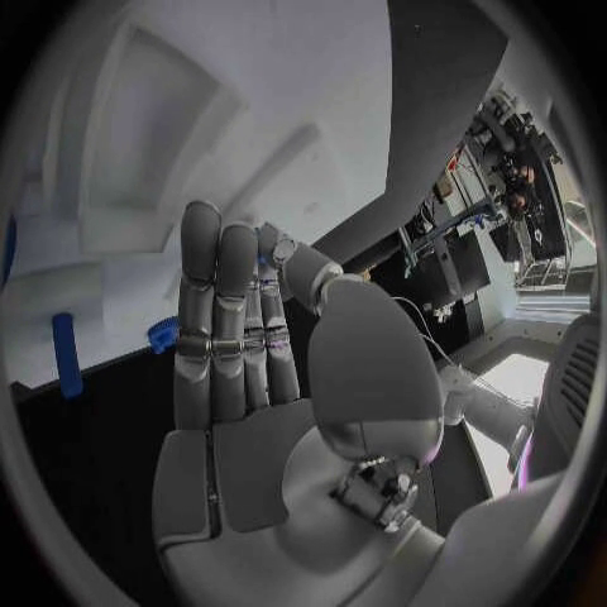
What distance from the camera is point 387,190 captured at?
194 millimetres

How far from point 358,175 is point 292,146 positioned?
0.08m

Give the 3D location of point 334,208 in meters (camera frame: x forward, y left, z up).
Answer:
(0.165, -0.038, 0.079)

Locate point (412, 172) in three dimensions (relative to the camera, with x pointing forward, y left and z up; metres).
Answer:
(0.170, -0.152, 0.138)

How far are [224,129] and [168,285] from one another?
0.394ft

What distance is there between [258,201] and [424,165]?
0.724ft

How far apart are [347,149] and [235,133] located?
2.97 inches

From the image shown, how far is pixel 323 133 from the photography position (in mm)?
76

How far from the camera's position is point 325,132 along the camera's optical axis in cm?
7.5

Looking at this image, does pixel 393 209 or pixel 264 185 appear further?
pixel 393 209

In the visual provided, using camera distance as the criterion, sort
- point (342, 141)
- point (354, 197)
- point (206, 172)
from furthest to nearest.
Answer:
point (354, 197) > point (342, 141) > point (206, 172)

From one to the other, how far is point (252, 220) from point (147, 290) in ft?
0.33

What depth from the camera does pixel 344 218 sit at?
8.14 inches

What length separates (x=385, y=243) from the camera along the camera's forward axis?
3.951 ft

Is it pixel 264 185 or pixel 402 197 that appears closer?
pixel 264 185

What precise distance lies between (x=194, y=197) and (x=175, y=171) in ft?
0.06

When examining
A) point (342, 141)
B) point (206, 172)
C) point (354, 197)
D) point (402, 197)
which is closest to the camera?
point (206, 172)

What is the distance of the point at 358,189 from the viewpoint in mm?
151

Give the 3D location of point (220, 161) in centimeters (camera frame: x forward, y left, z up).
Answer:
(6.3, 3.6, 5.3)

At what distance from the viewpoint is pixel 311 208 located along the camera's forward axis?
143mm

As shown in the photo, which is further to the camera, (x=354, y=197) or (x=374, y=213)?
(x=374, y=213)

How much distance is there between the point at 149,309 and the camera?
134 millimetres

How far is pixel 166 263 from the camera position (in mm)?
100
